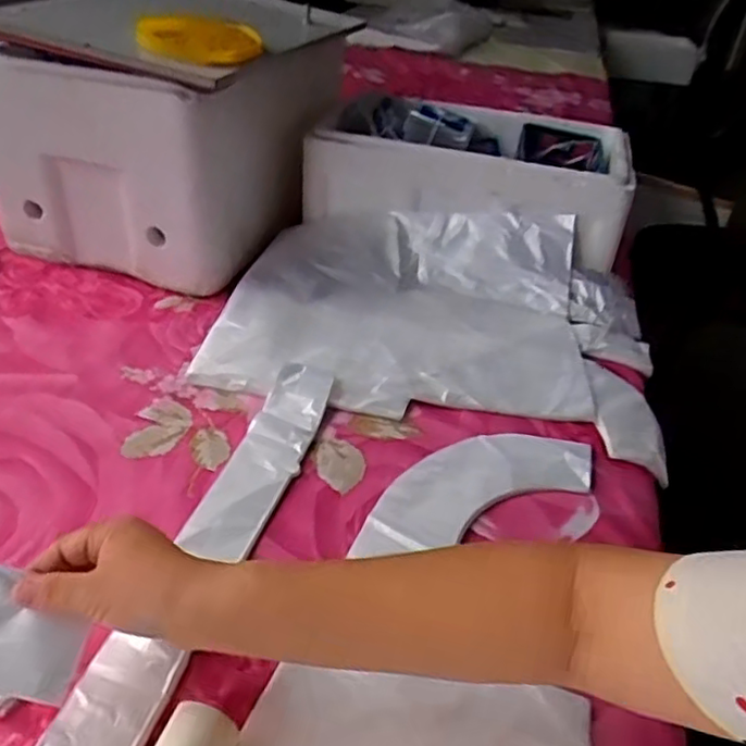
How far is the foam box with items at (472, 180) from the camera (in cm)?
96.4
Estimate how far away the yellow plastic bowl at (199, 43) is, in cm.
76.0
